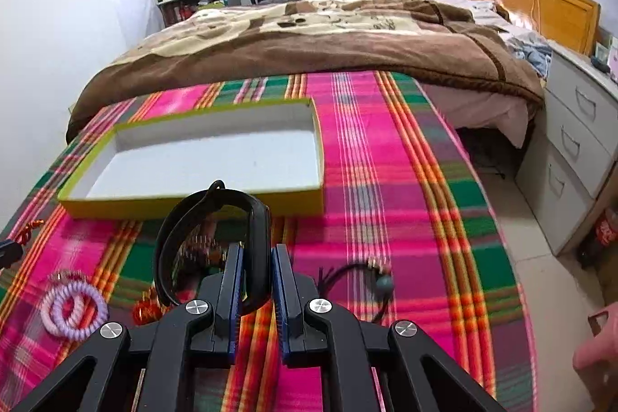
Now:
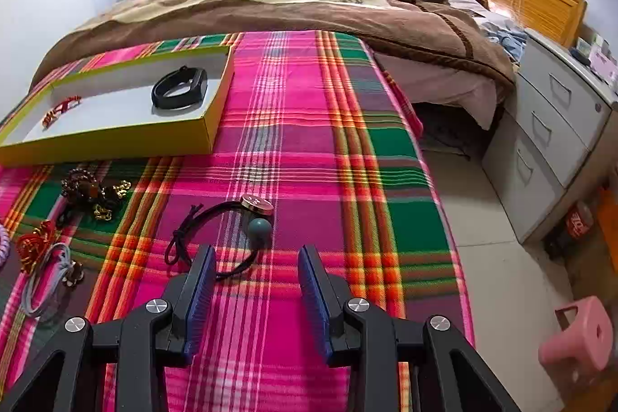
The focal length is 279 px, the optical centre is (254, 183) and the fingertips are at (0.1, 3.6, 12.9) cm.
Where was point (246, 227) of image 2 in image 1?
[372, 284]
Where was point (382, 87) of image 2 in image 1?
[448, 136]
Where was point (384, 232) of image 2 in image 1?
[473, 276]
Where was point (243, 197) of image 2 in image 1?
[366, 259]
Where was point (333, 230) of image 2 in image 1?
[437, 279]
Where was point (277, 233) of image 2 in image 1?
[395, 286]
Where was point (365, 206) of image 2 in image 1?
[457, 256]
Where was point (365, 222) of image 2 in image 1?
[458, 270]
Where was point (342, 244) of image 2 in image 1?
[445, 290]
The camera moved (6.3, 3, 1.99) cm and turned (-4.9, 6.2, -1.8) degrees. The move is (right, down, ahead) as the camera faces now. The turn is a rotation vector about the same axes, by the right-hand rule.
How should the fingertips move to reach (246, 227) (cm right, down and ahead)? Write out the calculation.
In image 1: (372, 284)
Lens distortion: too large to triangulate
Depth by eye ≈ 16.3 cm
Right of the camera = (x - centre x) * depth / focal length = (246 - 254) * 16.3 / 279 = -0.5 cm
Down from the camera = (y - centre y) * depth / focal length = (227 - 183) * 16.3 / 279 = 2.6 cm
Offset = (right, down, depth) - fingertips = (-0.5, 2.6, 16.3) - (0.1, 3.6, 12.9) = (-0.6, -1.0, 3.4) cm
Would the fingertips close on that exact spot? no
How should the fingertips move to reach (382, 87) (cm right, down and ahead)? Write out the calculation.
In image 1: (448, 136)
Lens distortion: too large to triangulate
Depth by eye ≈ 26.0 cm
Right of the camera ≈ 13.5 cm
Down from the camera ≈ -10.1 cm
Offset = (right, down, depth) - fingertips = (13.5, -10.1, 26.0) - (0.1, 3.6, 12.9) = (13.4, -13.7, 13.1) cm
Would the fingertips close on that exact spot? no
